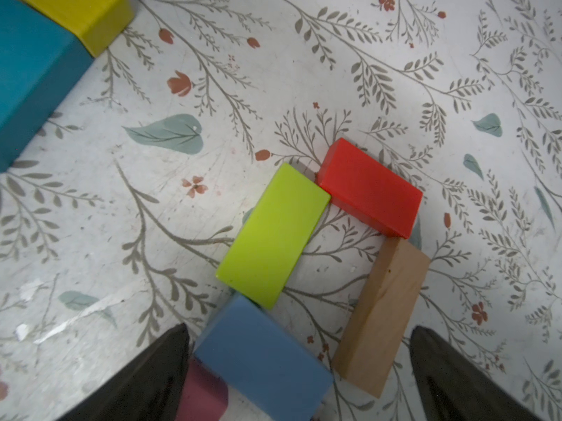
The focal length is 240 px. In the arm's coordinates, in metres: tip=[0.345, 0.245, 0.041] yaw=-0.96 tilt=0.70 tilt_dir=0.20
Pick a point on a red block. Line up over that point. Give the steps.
Red block: at (370, 193)
Going straight down, the gripper lands at: (286, 319)
Offset right in the picture ≈ 0.041 m
Offset up in the picture ≈ 0.063 m
Picture right, in the arm's axes = (cos(yaw), sin(yaw)) = (cos(-0.96), sin(-0.96)) = (0.574, -0.819)
Picture up, in the arm's axes = (-sin(yaw), cos(yaw)) = (0.819, 0.574)
Move = offset right × picture right + offset up × picture up = 0.041 × (0.574, -0.819) + 0.063 × (0.819, 0.574) = (0.075, 0.003) m
Target = tip + move = (0.345, 0.245) + (0.075, 0.003) = (0.420, 0.248) m
Length of the move = √(0.075² + 0.003²) = 0.075 m
Lined up already (within 0.02 m)? 0.075 ≥ 0.02, so no
